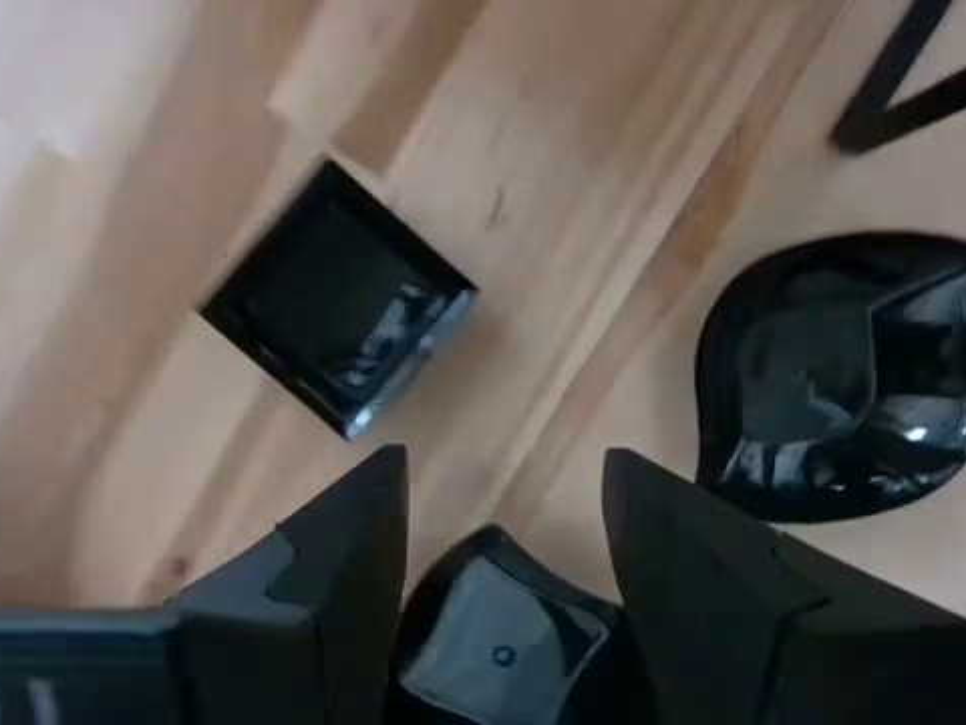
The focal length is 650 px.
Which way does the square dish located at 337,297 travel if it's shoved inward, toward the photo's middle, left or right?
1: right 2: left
1
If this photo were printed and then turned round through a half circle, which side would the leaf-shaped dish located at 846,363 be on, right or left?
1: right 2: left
2
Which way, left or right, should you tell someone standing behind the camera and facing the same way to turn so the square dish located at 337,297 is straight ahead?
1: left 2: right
1
